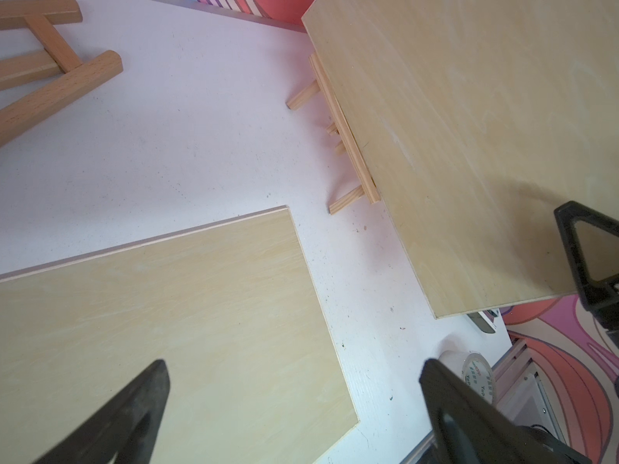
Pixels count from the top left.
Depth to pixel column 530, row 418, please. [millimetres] 572 millimetres
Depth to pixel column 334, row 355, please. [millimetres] 372 millimetres
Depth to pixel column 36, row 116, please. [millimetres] 243 millimetres
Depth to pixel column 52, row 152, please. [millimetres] 259 millimetres
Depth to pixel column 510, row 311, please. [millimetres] 647 millimetres
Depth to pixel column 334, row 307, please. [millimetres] 394 millimetres
